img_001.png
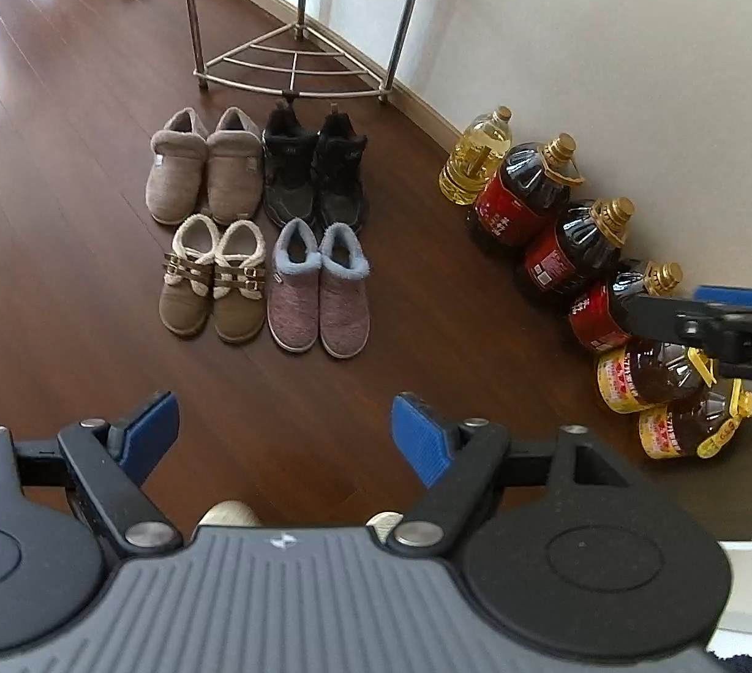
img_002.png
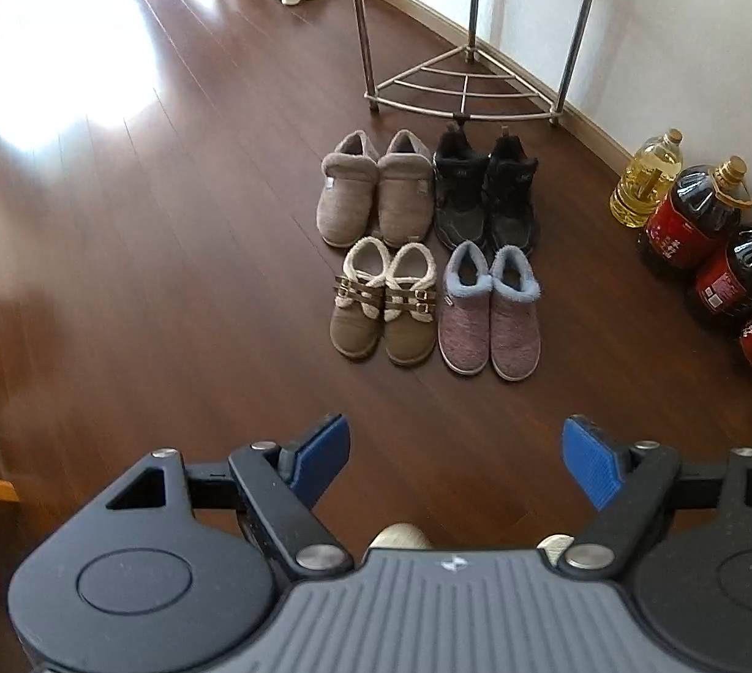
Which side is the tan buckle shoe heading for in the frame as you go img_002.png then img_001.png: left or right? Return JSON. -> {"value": "left"}
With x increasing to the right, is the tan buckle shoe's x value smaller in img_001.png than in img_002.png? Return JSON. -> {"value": "yes"}
